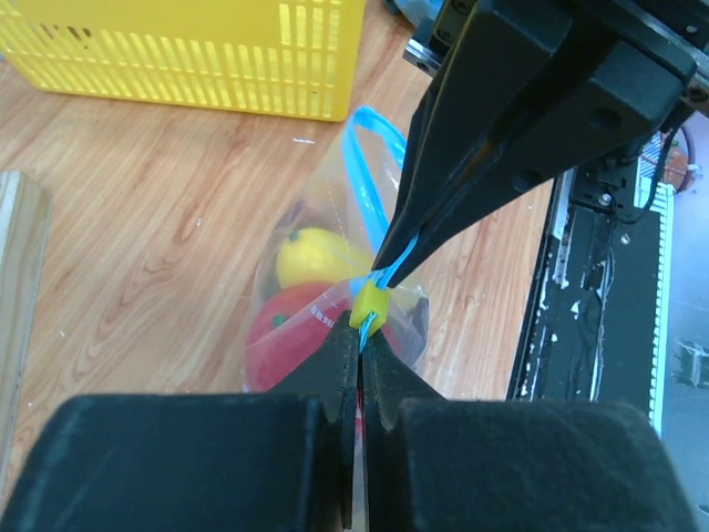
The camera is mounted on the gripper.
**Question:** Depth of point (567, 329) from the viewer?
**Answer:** 43.1 centimeters

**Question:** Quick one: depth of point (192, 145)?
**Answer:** 50.4 centimeters

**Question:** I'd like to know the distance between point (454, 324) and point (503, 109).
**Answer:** 33.0 centimeters

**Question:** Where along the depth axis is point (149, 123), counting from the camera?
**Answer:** 51.6 centimeters

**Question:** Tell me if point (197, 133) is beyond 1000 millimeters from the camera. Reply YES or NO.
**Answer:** NO

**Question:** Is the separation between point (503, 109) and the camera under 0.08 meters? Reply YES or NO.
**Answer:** NO

